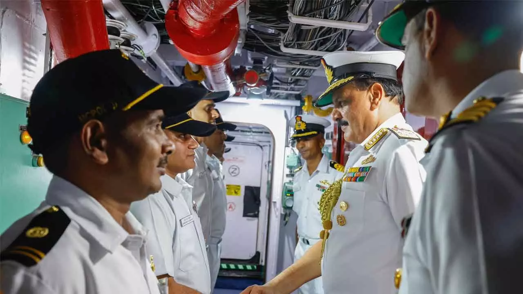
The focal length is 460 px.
Along the camera's viewing axis, the shoulder board with rank stripe seen at (x=466, y=115) is 0.53 m out.
Going straight from the gold braid cord seen at (x=328, y=209) to the naval officer in white uniform seen at (x=217, y=194) covers 1.21 m.
Of the naval officer in white uniform seen at (x=217, y=194) and the navy blue cap seen at (x=96, y=94), the one in front from the camera's view is the navy blue cap.
The distance between the camera and the white uniform shirt seen at (x=201, y=188) comes out to 1.95 m.
Seen from the camera, the gold braid cord lies at a depth of 1.08 m.
The spot at pixel (x=154, y=104) has a depth from the camera of 0.65 m.
The range from the camera to the spot at pixel (x=220, y=43) is 1.24 m.
The distance between the camera and the spot at pixel (x=339, y=92) comes out to 1.12 m.
